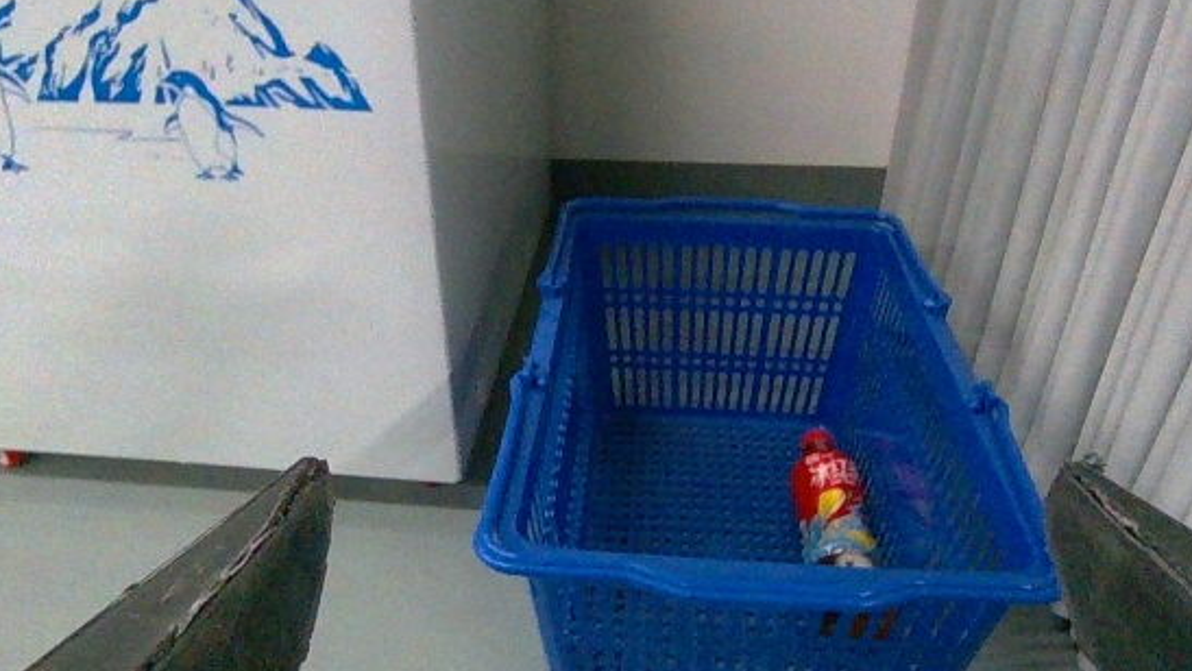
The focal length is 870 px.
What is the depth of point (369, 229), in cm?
62.0
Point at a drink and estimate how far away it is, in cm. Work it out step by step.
Position in the image: (831, 499)
Edges: (796, 506), (863, 494)
Apparent size = sqrt((863 - 796)^2 + (506 - 494)^2) = 68 px
Real size: about 5.8 cm
Distance from the camera = focal length * real size / apparent size = 870 * 5.8 / 68 = 74.2 cm
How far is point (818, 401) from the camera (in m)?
0.875
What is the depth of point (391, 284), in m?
0.643
